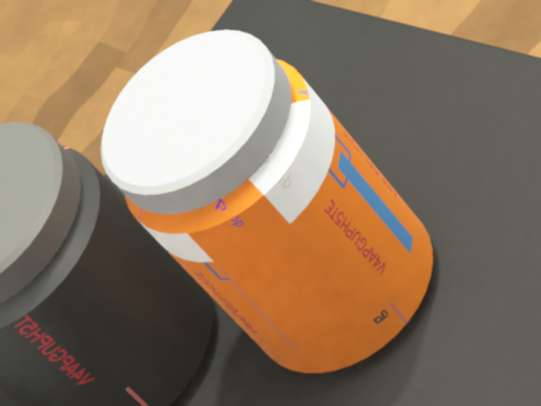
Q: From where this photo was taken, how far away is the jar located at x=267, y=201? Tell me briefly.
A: Its depth is about 69.6 cm.
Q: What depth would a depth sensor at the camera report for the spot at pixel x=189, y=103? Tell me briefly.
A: Maybe 70.7 cm.
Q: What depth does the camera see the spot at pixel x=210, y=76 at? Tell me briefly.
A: Depth: 70.9 cm.
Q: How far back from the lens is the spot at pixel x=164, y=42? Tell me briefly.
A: That's 250.5 cm.
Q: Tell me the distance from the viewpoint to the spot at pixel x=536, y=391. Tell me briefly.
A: The camera is 71.2 cm from the spot at pixel x=536, y=391.
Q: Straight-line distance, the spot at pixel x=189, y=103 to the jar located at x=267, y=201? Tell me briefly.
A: Best guess: 4.2 cm.
